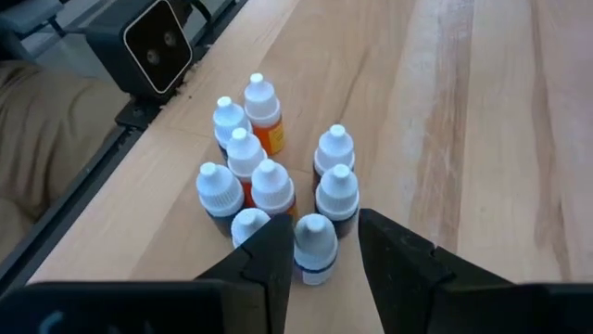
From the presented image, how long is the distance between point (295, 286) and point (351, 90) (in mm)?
127

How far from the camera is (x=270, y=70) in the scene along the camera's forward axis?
210 millimetres

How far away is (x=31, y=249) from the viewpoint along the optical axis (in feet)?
0.477

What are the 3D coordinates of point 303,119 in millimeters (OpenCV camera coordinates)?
(3, -31, 185)

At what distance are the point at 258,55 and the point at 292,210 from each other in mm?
139

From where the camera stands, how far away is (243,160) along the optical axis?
0.122 m

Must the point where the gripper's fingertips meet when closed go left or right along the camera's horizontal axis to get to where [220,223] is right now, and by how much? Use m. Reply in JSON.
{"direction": "left", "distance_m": 0.044}

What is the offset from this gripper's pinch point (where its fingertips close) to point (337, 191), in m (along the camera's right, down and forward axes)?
(0.004, -0.010, 0.004)

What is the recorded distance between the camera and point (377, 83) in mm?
199

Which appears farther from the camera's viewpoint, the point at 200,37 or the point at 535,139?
the point at 200,37

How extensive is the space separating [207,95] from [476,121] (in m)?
0.170

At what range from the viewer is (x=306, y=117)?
0.610ft

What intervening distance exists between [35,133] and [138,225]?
1.504 feet

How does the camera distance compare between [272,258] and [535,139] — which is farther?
[535,139]

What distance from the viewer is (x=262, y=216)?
0.108 m

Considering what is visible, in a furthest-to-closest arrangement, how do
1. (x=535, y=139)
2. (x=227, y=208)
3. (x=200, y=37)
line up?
1. (x=200, y=37)
2. (x=535, y=139)
3. (x=227, y=208)

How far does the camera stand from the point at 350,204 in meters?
0.119

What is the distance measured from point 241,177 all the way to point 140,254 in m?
0.066

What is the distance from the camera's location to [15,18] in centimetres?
50.3

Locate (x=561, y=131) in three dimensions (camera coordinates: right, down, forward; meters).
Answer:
(0.153, -0.022, 0.173)

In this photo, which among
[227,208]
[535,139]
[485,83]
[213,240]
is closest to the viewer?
[227,208]

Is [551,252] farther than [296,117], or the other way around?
[296,117]

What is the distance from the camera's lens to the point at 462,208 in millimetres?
150

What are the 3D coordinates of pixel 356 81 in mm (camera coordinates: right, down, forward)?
(39, -59, 202)

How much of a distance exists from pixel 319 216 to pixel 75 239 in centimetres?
12.6

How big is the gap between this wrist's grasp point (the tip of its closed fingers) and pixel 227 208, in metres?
0.041

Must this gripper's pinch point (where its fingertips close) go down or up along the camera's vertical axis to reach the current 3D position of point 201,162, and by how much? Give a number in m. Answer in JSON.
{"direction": "up", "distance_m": 0.022}
